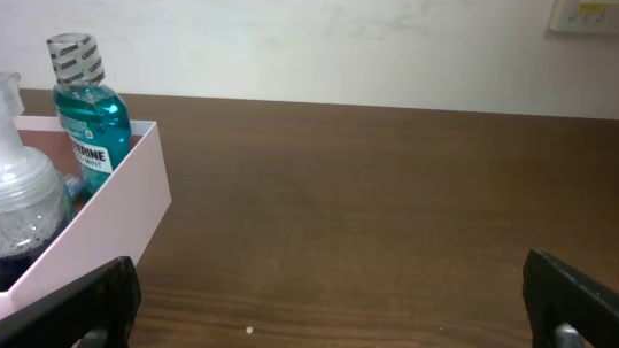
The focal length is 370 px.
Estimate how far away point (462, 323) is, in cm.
27.9
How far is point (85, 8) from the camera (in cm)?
57.1
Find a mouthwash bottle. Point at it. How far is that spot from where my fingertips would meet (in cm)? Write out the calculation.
Where the fingertips would meet: pixel (316, 277), depth ≈ 9.5 cm
Mouthwash bottle: pixel (92, 108), depth ≈ 29.3 cm
Ahead = object depth - fingertip depth = 29.3 - 9.5 = 19.8 cm
Right of the fingertips ≈ -17.7 cm
Down from the fingertips ≈ -6.0 cm
Total distance = sqrt(ahead^2 + right^2 + down^2) = sqrt(19.8^2 + (-17.7)^2 + (-6.0)^2) = 27.2 cm
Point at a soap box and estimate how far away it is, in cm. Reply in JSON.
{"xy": [109, 231], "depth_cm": 27.0}
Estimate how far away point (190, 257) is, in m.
0.324
